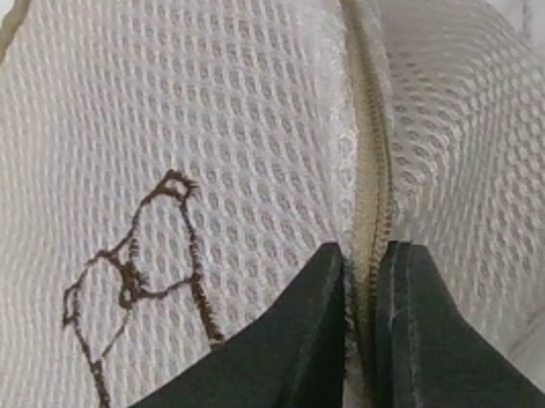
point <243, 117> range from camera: 16.3 cm
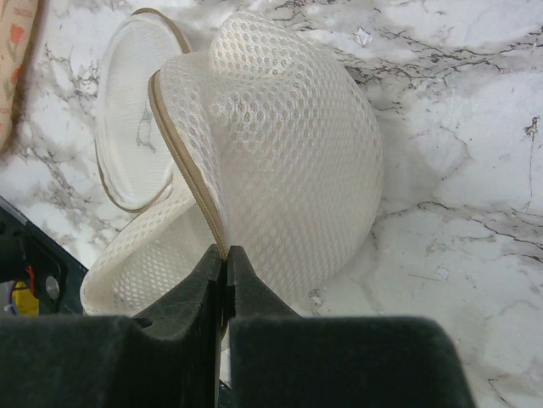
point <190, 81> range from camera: 13.9 cm
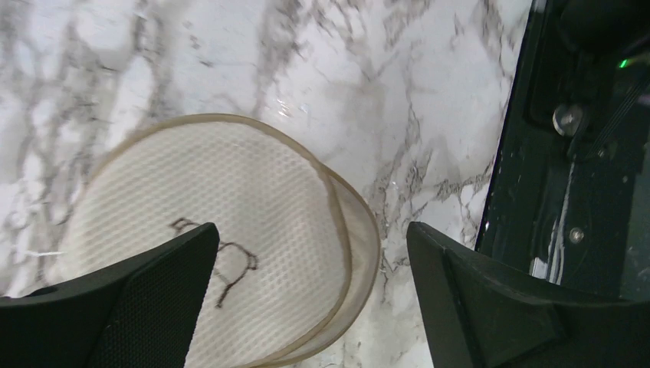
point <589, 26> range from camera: 26.6 cm
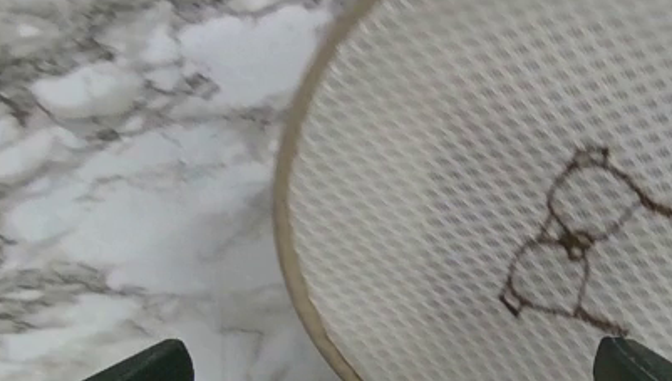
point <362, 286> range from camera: 21.1 cm
